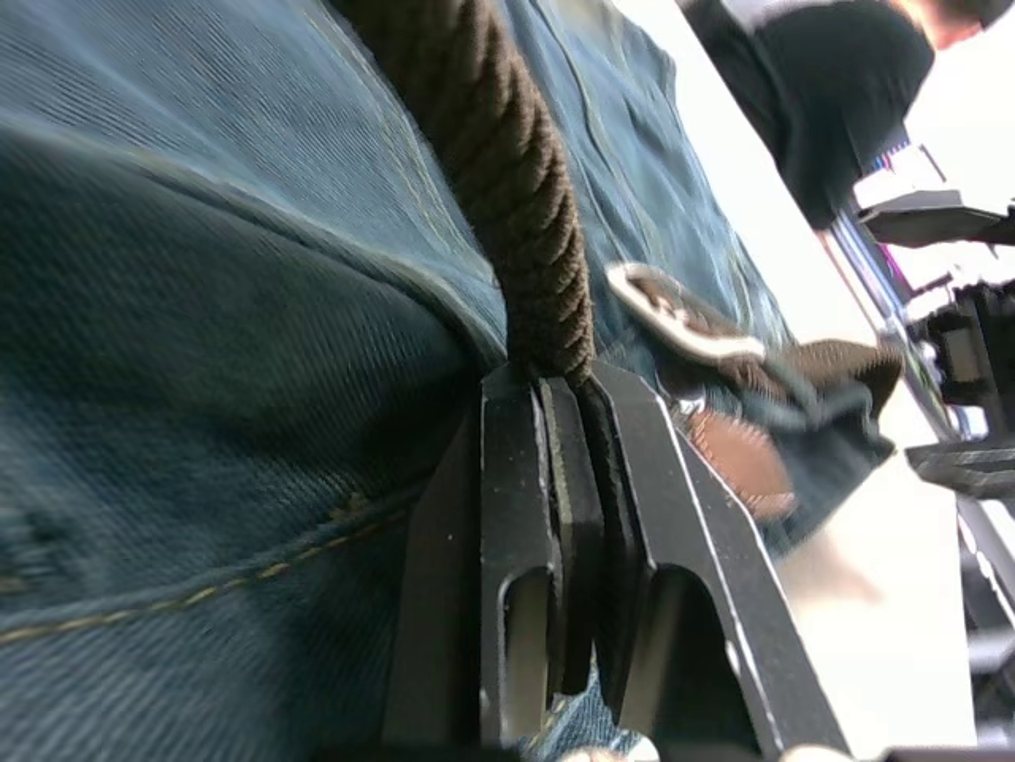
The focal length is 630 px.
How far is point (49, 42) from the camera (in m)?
0.085
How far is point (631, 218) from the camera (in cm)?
22.9
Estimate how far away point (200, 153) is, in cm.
9.1
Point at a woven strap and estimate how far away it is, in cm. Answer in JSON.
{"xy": [508, 161], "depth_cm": 6.5}
